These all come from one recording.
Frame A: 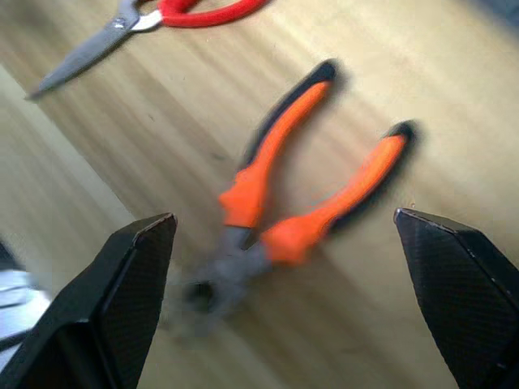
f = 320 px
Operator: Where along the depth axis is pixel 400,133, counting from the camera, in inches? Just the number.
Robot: 6.3
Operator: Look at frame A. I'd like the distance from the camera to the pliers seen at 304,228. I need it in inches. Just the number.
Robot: 5.5
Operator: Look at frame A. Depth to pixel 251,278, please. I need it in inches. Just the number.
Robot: 5.7
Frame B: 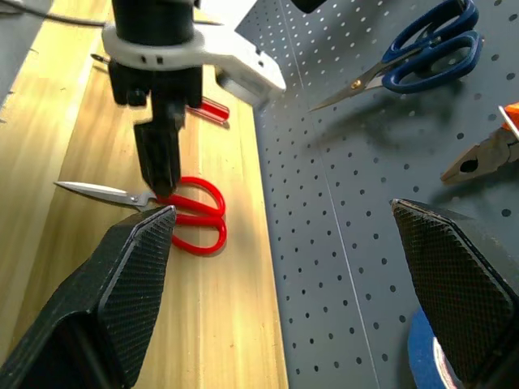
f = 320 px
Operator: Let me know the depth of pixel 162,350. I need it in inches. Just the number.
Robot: 10.0
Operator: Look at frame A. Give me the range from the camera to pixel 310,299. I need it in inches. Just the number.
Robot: 5.7
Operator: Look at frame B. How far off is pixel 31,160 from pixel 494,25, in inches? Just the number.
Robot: 15.5
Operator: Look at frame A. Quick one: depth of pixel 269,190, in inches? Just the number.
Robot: 6.2
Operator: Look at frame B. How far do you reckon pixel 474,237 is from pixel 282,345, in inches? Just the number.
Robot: 12.1
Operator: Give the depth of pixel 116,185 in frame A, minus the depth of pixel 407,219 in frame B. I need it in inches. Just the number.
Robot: 2.5
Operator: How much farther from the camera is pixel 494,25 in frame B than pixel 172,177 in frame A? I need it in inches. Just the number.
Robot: 3.9
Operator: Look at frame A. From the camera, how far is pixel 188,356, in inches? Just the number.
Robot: 5.3
